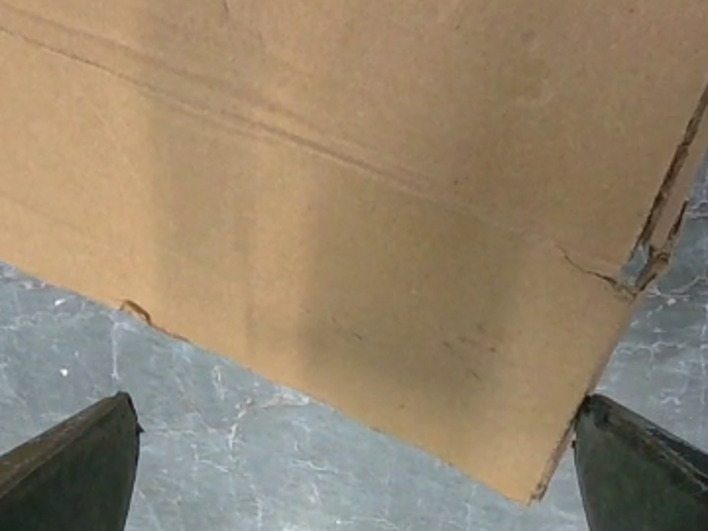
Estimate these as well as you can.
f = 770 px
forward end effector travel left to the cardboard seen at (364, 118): 3.2 cm.
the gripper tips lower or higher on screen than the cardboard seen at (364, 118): Lower.
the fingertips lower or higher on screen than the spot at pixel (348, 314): Lower.
